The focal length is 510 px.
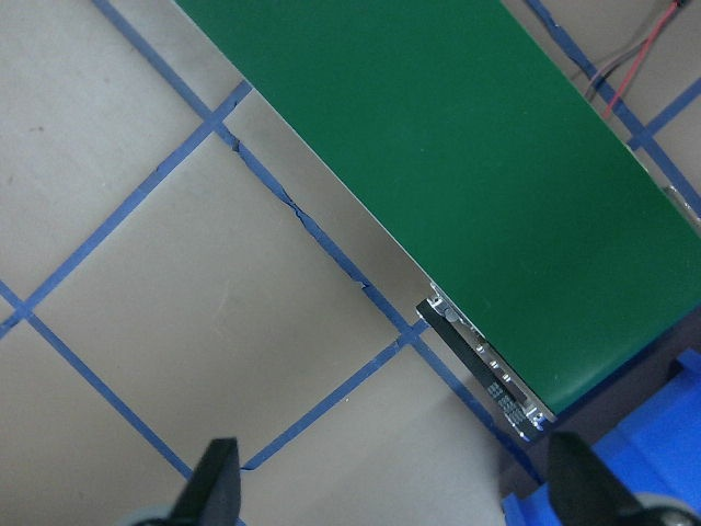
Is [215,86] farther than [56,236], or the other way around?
[56,236]

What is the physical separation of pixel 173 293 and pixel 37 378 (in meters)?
0.154

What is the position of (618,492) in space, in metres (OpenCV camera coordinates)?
(0.058, 0.050, 0.112)

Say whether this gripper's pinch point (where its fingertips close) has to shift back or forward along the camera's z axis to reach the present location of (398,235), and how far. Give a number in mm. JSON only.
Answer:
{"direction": "forward", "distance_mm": 183}

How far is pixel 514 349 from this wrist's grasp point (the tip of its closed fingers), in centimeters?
21.7

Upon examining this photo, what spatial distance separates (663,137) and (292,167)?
28.8cm

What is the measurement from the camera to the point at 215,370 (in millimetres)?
446

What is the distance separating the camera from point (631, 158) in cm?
32.6

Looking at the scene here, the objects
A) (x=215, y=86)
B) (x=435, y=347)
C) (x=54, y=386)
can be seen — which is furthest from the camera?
(x=54, y=386)

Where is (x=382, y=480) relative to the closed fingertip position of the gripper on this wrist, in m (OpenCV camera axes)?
(0.015, 0.137, 0.295)

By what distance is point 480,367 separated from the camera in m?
0.373

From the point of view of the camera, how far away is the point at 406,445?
1.469 feet

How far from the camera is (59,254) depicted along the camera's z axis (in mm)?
436

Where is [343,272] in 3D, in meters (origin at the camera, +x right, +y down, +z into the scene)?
(-0.008, 0.008, 0.424)

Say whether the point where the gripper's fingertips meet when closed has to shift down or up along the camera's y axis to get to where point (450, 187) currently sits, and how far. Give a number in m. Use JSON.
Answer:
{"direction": "up", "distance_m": 0.107}

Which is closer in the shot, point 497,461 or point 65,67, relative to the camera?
point 65,67

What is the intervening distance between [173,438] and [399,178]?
31.4cm

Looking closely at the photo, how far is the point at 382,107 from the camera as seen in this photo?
33.0 centimetres

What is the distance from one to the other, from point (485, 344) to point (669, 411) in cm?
17.2

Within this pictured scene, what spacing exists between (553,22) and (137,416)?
18.69 inches

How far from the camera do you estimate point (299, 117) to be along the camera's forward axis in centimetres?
33.3

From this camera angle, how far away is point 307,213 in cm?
41.7

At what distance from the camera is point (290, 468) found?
0.459 m

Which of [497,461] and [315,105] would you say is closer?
[315,105]

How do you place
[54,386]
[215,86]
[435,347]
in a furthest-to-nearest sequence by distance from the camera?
1. [54,386]
2. [435,347]
3. [215,86]

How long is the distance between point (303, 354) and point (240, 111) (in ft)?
0.682

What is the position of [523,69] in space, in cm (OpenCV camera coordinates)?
(10.7, -12.2, 32.1)
